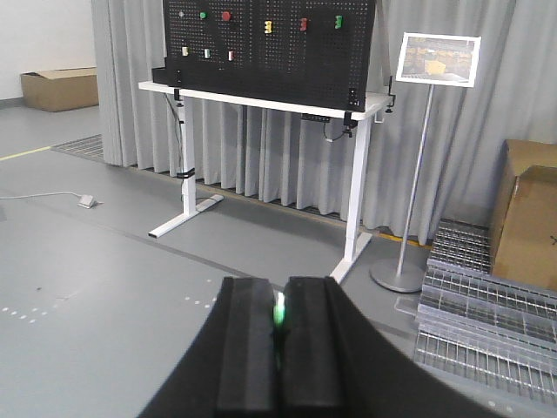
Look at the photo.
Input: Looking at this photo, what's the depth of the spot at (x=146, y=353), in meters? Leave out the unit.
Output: 1.564
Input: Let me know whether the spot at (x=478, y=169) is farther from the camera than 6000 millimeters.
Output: No
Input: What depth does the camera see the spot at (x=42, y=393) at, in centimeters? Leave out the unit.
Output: 138.9
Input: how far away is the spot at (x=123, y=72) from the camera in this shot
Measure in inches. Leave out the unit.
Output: 119.5
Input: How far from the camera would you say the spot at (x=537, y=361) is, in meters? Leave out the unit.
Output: 1.542
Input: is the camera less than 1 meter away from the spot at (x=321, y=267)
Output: No
